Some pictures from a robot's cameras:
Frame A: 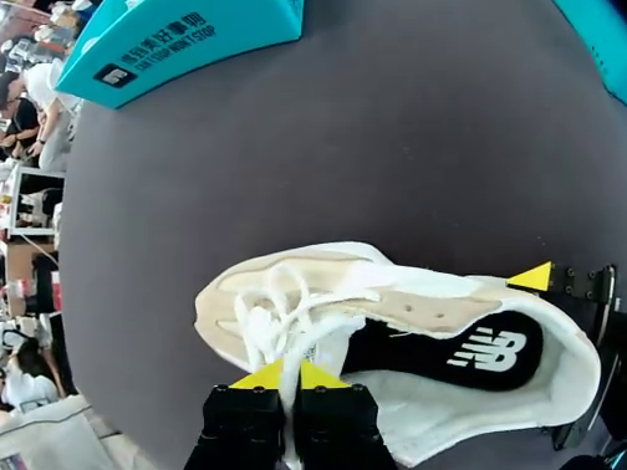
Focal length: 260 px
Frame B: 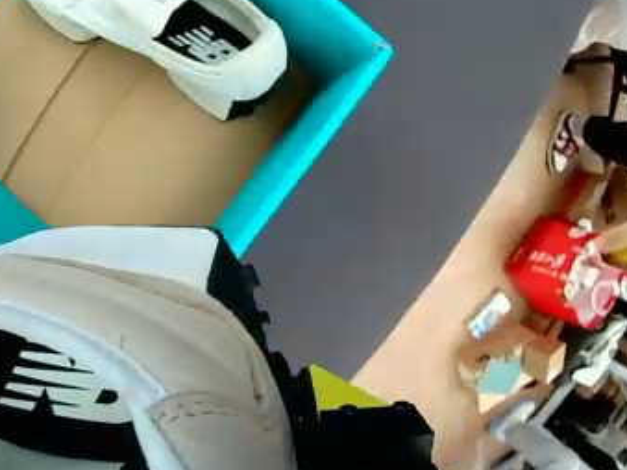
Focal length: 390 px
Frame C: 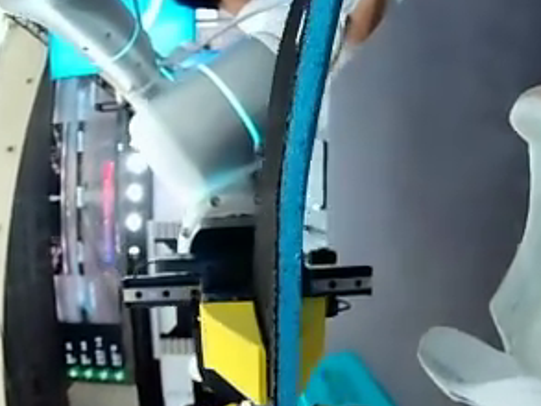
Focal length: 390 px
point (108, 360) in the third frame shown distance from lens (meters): 6.053
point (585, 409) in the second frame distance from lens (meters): 1.467
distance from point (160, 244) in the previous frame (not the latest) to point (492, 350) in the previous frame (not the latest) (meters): 1.523
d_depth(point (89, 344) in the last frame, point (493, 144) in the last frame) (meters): 5.676
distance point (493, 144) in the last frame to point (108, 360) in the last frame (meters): 7.068
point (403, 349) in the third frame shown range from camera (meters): 0.524
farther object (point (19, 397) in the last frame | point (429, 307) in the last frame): point (19, 397) in the last frame
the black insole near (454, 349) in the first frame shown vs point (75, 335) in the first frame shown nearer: black insole near (454, 349) in the first frame shown
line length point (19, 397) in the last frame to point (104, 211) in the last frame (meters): 3.443
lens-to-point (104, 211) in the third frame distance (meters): 6.090
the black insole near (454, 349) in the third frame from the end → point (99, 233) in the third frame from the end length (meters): 0.491
